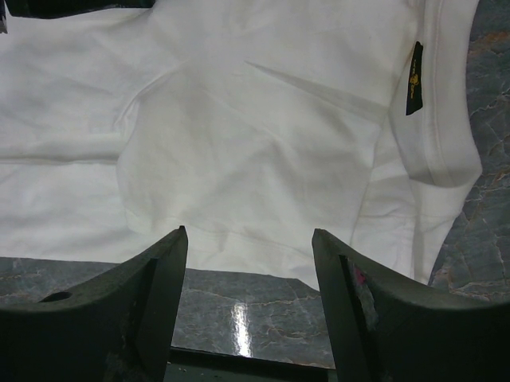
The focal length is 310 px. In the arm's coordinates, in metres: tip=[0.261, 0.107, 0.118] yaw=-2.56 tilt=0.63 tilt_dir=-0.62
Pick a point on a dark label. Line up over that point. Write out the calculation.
Dark label: at (414, 79)
Going straight down, the gripper lands at: (284, 182)
Gap right in the image: about 0.084 m
Gap up in the image: about 0.074 m
Image right, in the arm's axes = (cos(yaw), sin(yaw)) = (cos(-2.56), sin(-2.56)) = (-0.836, -0.549)
Image up, in the arm's axes = (-sin(yaw), cos(yaw)) = (0.549, -0.836)
Move = gap right * image right + gap up * image up = 0.084 * (-0.836, -0.549) + 0.074 * (0.549, -0.836) = (-0.030, -0.108) m
Target = tip + move = (0.261, 0.107) + (-0.030, -0.108) = (0.231, -0.001) m
Length of the move = sqrt((-0.030)^2 + (-0.108)^2) = 0.112 m
Lined up before moving (within 0.02 m)? 0.112 >= 0.02, so no
